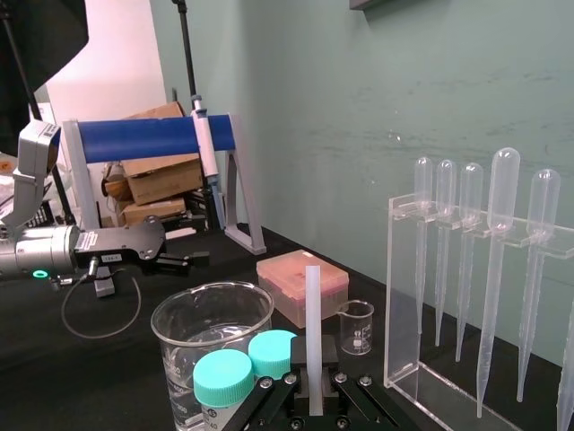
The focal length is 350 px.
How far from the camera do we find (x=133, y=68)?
2.393 m

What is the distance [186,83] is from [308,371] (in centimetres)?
224.5

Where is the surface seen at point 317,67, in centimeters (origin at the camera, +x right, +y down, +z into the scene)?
(7.7, -43.1, 98.9)

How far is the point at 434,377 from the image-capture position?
1.122 ft

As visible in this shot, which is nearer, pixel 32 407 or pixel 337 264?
pixel 32 407

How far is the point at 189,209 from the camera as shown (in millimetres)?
1941

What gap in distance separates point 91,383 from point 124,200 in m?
2.009

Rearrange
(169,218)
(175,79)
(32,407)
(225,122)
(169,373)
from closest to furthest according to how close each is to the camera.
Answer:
(169,373) < (32,407) < (169,218) < (225,122) < (175,79)

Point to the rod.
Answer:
[314,314]

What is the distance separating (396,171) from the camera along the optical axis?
0.828m

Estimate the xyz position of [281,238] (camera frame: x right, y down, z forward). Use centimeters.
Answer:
(-2.0, 3.7, 76.7)

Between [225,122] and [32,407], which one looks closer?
[32,407]

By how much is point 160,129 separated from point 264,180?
0.830 metres

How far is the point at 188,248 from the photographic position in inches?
29.59

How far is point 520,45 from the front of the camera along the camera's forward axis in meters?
0.553

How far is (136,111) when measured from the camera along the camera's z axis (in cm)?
246.9

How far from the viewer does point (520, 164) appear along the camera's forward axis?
1.940 feet

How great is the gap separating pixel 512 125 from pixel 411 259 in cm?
43.6
